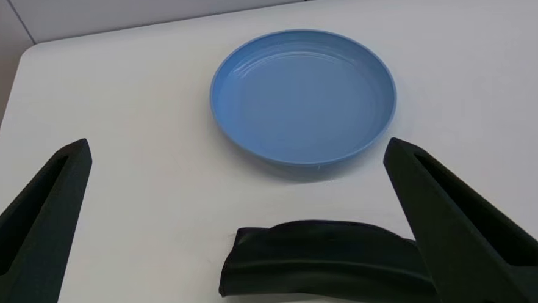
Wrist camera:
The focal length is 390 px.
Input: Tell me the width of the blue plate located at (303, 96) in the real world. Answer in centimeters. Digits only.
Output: 20
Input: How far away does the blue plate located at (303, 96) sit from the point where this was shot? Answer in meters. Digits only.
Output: 0.45
